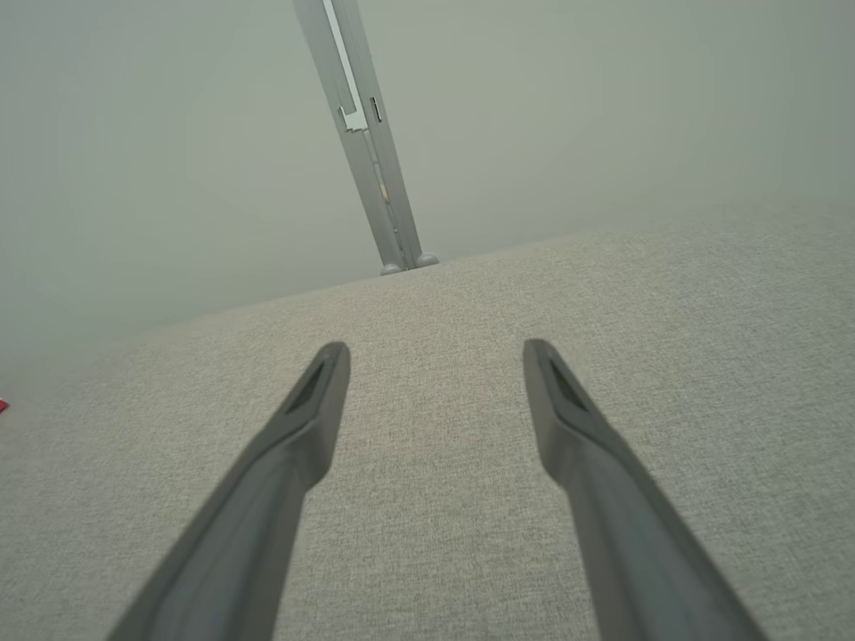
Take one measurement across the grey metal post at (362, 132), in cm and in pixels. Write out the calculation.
Physical size: about 8.0 cm
Opposite edges: (340, 140), (389, 123)
Apparent size = sqrt((389 - 340)^2 + (140 - 123)^2) = 52 px
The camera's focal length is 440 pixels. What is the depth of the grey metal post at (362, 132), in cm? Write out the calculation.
Depth = focal length * physical size / apparent size = 440 * 8.0 / 52 = 67.7 cm
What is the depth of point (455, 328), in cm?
33.7
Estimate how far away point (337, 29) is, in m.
0.59
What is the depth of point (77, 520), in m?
0.27
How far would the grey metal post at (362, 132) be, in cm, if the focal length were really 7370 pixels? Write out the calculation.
Depth = focal length * physical size / apparent size = 7370 * 8.0 / 52 = 1133.8 cm
